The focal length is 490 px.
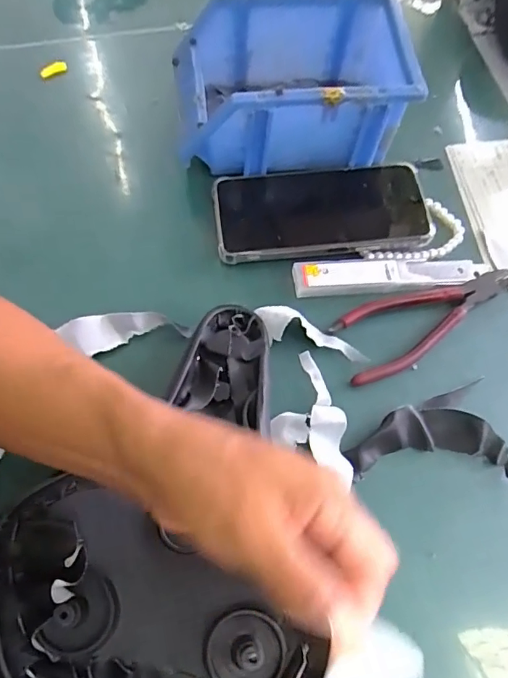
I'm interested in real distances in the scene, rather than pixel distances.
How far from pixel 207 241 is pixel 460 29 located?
37.9cm

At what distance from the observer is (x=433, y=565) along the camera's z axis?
0.304 metres

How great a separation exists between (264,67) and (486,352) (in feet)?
1.035

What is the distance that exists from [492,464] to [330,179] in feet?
0.863

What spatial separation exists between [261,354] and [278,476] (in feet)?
0.439

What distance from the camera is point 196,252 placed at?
41.1cm

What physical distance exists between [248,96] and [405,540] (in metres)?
0.322

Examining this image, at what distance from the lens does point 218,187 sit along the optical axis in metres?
0.429

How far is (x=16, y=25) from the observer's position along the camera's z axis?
1.648ft

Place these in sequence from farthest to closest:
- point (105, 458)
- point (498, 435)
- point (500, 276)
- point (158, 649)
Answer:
point (500, 276) → point (498, 435) → point (158, 649) → point (105, 458)

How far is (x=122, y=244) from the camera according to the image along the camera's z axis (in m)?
0.420

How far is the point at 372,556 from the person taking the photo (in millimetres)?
186

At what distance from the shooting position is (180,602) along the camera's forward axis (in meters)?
0.242

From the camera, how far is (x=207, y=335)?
1.037 ft

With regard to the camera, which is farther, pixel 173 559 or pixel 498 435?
pixel 498 435

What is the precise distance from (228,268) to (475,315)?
19.3cm

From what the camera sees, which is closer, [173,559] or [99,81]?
[173,559]

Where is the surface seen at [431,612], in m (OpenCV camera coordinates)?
(0.110, 0.173, 0.291)

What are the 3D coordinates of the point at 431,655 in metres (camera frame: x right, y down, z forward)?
(0.108, 0.195, 0.280)

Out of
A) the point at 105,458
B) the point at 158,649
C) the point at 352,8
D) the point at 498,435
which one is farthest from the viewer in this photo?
the point at 352,8

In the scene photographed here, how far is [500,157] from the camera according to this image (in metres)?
0.476

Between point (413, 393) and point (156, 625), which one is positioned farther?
point (413, 393)

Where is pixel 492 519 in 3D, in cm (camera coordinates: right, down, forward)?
(15.8, 12.4, 32.3)
